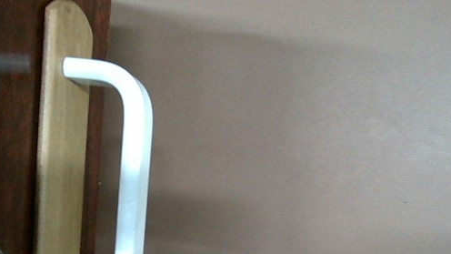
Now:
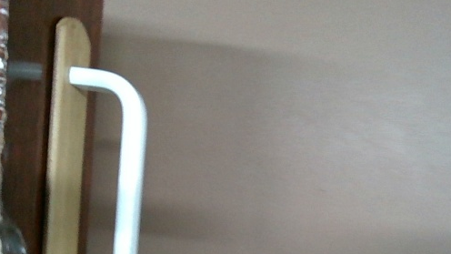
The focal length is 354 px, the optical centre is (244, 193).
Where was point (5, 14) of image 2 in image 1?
moved
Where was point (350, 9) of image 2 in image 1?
out of view
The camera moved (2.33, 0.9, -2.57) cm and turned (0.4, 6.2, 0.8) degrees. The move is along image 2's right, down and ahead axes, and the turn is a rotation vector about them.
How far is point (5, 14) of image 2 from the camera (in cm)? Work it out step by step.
In image 1: it moved, so can't triangulate
Depth by eye ~ 11.2 cm
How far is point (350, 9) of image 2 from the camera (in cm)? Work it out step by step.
In image 1: out of view, so can't triangulate
Depth by eye ~ 29.2 cm
